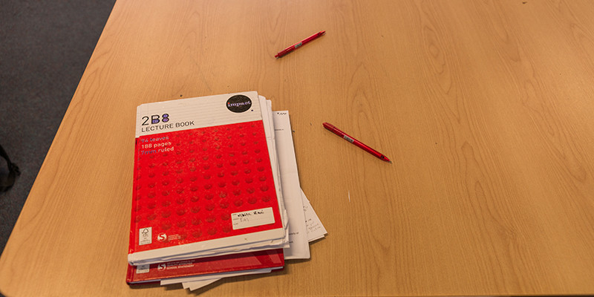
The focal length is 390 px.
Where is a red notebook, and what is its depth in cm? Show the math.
Location: (203, 180)
Endpoints: (186, 258), (219, 95)
Apparent span = sqrt((219 - 186)^2 + (258 - 95)^2) = 166 px
Real span: about 24.7 cm
Depth = focal length * real span / apparent span = 390 * 24.7 / 166 = 58.0 cm
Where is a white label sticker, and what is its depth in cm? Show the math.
Location: (252, 218)
Endpoints: (232, 221), (273, 214)
Apparent span = sqrt((273 - 232)^2 + (221 - 214)^2) = 42 px
Real span: about 5.9 cm
Depth = focal length * real span / apparent span = 390 * 5.9 / 42 = 54.8 cm
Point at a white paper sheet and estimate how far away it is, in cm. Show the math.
Location: (290, 188)
Endpoints: (281, 111), (301, 258)
Apparent span = sqrt((301 - 281)^2 + (258 - 111)^2) = 148 px
Real span: about 22.8 cm
Depth = focal length * real span / apparent span = 390 * 22.8 / 148 = 60.1 cm
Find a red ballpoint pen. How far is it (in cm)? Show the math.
Location: (356, 142)
Endpoints: (323, 123), (391, 162)
Apparent span = sqrt((391 - 323)^2 + (162 - 123)^2) = 78 px
Real span: about 13.2 cm
Depth = focal length * real span / apparent span = 390 * 13.2 / 78 = 66.0 cm
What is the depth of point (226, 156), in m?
0.602
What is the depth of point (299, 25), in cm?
81.5
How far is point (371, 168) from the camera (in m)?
0.626
